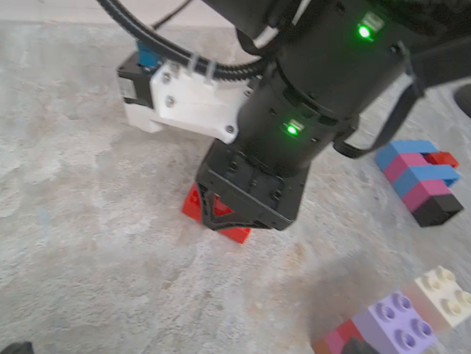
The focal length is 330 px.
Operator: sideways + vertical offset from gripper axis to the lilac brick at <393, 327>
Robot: right: 0.123 meters, down: 0.082 meters
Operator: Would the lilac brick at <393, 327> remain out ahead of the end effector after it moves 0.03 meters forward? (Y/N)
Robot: Y
